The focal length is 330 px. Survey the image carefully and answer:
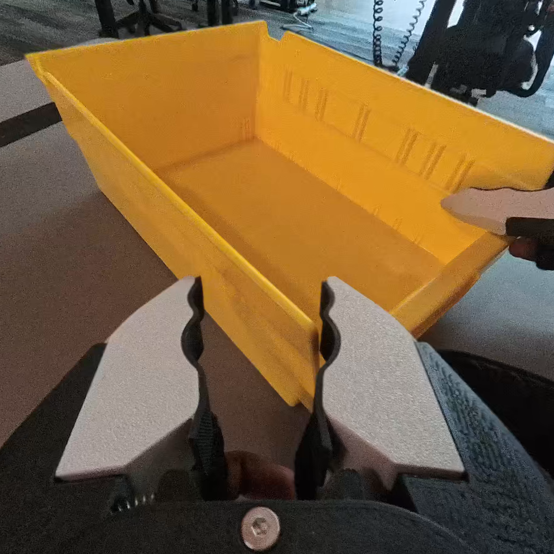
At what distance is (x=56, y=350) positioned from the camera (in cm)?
19.6

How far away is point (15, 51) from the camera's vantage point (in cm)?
237.1

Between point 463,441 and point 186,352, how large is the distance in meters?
0.066

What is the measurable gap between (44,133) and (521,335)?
0.491m

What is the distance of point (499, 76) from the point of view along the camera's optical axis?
155.6 centimetres

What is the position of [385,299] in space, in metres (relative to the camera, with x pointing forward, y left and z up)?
(0.248, -0.081, -0.019)

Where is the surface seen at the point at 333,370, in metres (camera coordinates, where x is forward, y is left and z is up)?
(0.081, -0.014, -0.024)

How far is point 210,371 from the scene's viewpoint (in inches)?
7.78

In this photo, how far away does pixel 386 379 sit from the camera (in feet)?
0.259

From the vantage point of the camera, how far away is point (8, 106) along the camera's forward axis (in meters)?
0.396

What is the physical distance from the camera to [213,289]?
0.178m

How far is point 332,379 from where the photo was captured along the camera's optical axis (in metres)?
0.078

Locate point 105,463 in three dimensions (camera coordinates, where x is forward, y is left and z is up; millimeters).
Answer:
(58, 33, -36)

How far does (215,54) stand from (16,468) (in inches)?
13.70

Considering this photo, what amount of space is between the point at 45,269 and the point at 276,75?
10.85 inches

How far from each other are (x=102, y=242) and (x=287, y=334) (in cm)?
20.5

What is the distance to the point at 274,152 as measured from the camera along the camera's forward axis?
0.371m
